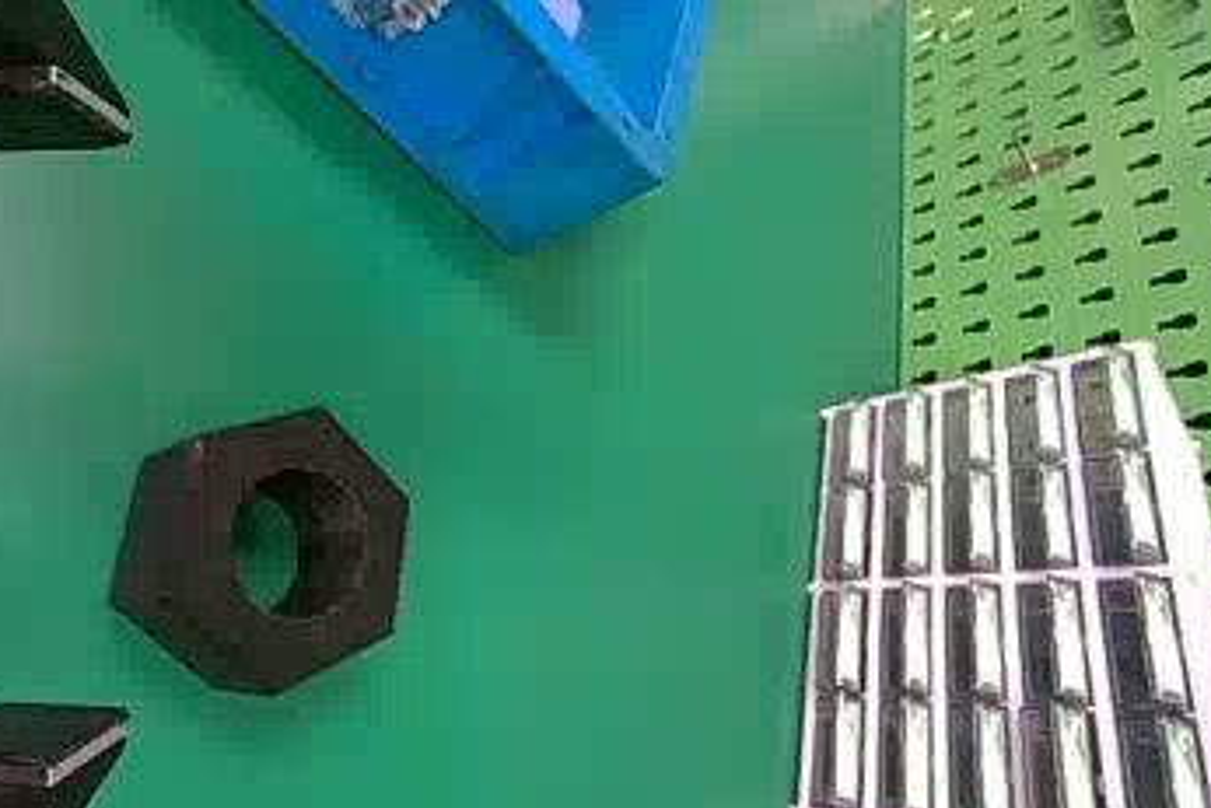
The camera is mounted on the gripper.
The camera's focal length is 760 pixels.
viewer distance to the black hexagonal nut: 25.3 cm.
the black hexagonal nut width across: 9.1 cm.
